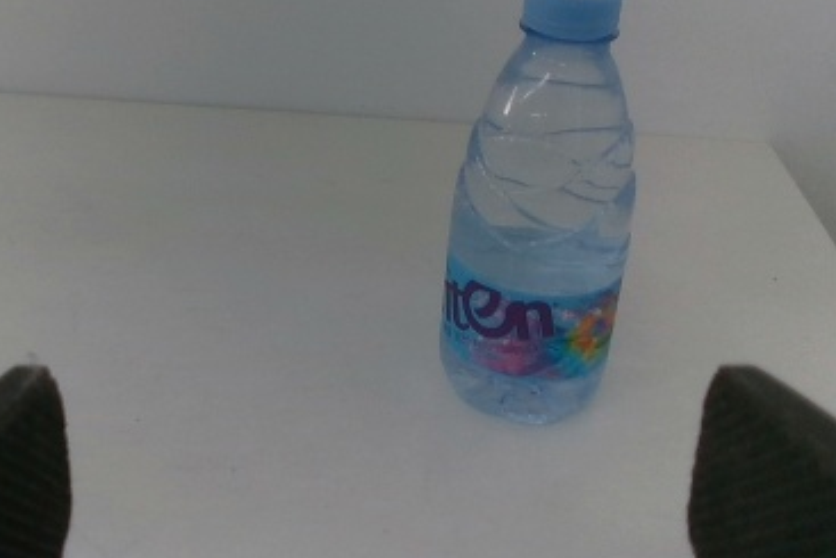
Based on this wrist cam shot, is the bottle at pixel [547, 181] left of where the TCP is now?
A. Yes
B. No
B
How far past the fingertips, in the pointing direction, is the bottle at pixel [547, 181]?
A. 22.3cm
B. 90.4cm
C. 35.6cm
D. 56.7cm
A
